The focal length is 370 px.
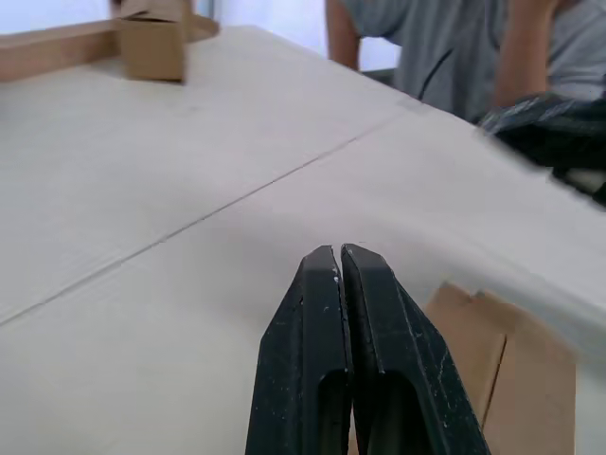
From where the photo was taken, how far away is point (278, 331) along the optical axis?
66mm

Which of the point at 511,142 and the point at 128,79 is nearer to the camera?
the point at 511,142

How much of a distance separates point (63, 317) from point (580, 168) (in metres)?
0.260

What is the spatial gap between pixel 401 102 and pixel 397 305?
606mm

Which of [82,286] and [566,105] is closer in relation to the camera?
[566,105]

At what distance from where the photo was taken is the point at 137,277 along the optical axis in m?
0.226

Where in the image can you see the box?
(492, 364)

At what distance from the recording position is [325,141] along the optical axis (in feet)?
1.302

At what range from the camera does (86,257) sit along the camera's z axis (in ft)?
0.753

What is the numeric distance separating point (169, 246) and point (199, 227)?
27 millimetres

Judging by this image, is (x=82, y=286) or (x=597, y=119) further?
(x=82, y=286)

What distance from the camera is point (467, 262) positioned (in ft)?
0.960

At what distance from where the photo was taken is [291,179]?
332 millimetres

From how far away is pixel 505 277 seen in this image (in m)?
0.290

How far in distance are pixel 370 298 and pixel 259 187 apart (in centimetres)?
25.8

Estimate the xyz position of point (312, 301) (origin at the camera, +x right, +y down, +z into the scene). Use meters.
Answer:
(0.002, 0.014, 0.070)

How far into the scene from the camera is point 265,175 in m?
0.330

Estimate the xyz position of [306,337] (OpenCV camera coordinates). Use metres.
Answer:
(0.000, 0.019, 0.062)
